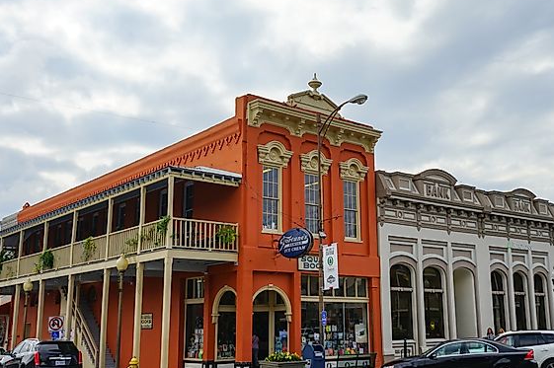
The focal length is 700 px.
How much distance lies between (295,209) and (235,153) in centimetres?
293

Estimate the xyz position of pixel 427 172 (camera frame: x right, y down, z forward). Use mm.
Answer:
(6436, -504, 29764)

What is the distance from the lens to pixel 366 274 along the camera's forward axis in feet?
86.3

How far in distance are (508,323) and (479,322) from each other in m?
2.09

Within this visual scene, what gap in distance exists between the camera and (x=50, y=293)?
35.4m

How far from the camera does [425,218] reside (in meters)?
29.0

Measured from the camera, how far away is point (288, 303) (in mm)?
24103

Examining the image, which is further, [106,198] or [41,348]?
[106,198]

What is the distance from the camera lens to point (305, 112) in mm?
25308

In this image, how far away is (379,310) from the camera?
2638cm

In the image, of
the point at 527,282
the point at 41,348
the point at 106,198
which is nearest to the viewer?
the point at 41,348

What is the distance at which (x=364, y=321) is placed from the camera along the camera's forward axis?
26.4 meters

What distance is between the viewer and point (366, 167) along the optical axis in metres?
27.5

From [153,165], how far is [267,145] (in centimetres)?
714

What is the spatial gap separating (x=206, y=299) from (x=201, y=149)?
18.8ft

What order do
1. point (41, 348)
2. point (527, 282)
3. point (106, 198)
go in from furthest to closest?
point (527, 282) > point (106, 198) > point (41, 348)

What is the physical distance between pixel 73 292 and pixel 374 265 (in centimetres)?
1281

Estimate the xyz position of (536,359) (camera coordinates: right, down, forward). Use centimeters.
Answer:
(773, 524, 2059)

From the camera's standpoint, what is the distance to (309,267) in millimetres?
24157

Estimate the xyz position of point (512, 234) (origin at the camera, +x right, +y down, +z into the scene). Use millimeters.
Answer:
(11146, 2398, 32746)

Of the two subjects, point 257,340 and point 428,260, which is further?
point 428,260

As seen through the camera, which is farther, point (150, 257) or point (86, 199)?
point (86, 199)

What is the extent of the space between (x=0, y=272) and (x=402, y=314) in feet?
63.9
